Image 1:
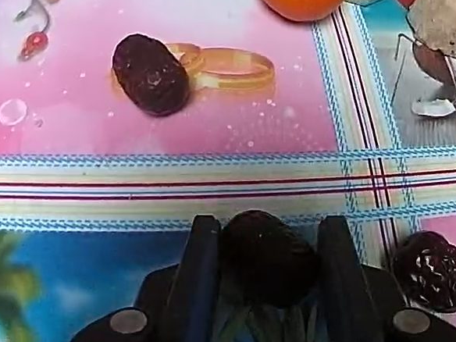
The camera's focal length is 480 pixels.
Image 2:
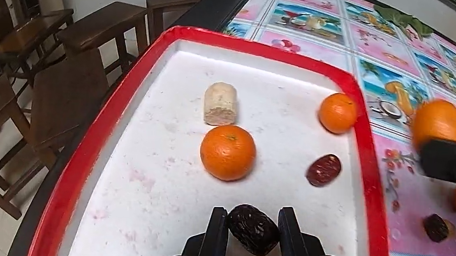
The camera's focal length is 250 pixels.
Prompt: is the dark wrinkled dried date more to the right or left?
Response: right

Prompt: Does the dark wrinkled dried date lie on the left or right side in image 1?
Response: left

